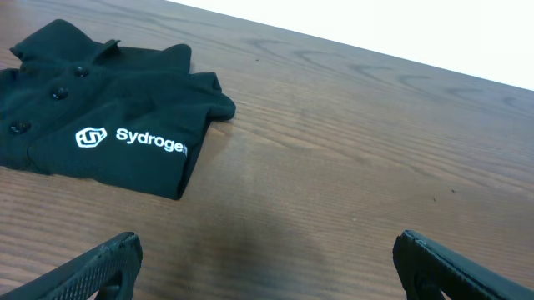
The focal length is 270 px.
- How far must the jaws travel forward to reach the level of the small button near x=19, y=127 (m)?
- 0.125 meters.
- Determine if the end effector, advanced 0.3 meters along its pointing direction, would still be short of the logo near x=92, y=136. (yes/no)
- No.
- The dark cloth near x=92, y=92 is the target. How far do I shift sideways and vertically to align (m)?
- Left: 0.169 meters, up: 0.008 meters.
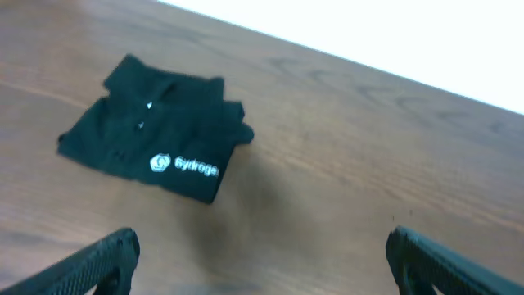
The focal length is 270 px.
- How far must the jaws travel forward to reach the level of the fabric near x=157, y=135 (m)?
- 0.265 meters.
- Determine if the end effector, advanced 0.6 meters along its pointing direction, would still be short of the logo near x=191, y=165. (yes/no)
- No.
